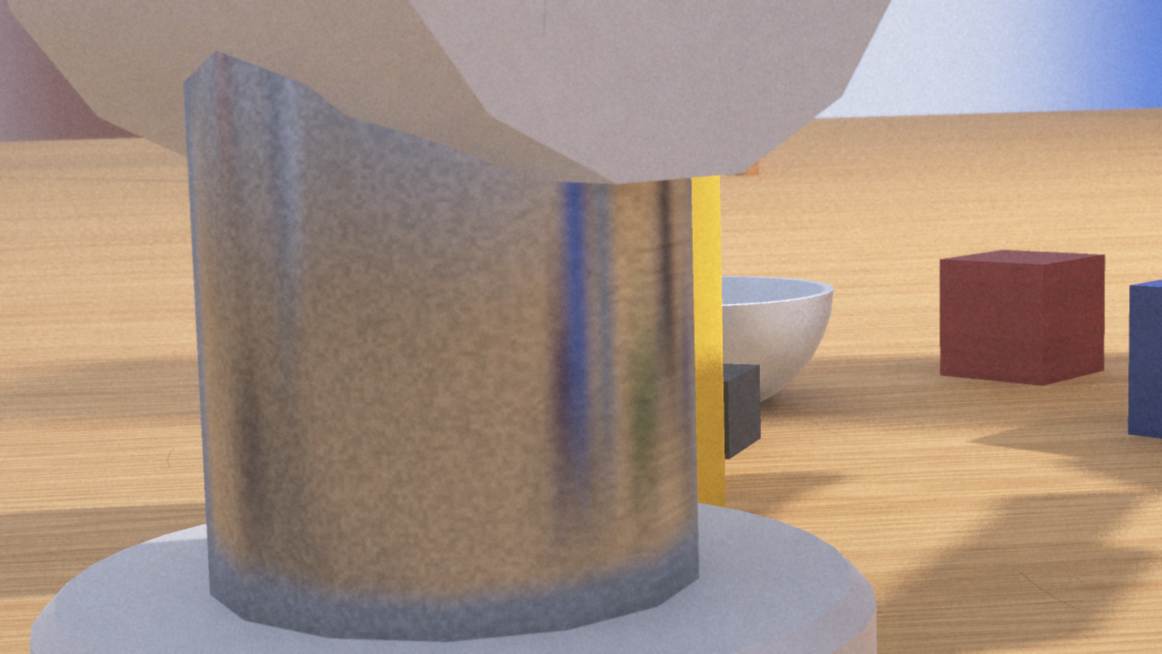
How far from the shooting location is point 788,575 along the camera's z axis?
316 mm

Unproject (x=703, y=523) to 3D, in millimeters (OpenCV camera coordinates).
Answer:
(22, 36, 354)

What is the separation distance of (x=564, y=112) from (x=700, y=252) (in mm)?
229

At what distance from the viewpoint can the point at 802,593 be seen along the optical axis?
30.5cm

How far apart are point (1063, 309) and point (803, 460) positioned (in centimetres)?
17.8

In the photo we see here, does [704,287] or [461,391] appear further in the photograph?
[704,287]

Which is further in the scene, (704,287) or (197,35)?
(704,287)

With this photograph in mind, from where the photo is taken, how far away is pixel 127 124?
0.336m

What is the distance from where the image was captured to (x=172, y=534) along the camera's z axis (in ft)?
1.171

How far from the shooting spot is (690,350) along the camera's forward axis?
0.309 meters

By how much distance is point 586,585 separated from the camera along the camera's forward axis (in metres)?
0.290

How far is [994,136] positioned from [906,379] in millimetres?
2631

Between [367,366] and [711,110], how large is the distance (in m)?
0.061

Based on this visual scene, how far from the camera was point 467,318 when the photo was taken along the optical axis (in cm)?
27.9

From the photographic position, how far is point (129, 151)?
375.9 centimetres

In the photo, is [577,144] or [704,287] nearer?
[577,144]

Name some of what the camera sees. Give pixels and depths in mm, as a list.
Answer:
- cube (1022, 316): 714 mm

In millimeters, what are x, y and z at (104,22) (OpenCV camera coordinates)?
(-74, -48, 305)
